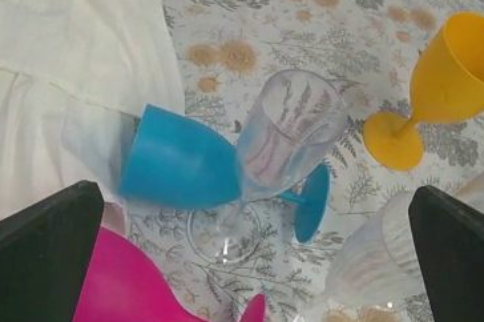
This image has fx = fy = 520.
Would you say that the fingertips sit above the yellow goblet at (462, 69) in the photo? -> No
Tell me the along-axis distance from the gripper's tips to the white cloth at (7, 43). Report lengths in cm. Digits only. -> 26
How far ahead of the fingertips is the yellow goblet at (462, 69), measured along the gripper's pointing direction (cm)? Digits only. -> 23
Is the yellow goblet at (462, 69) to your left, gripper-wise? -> No
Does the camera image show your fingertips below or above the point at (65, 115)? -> Below
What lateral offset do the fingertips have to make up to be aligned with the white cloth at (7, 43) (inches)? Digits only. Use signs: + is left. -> +8
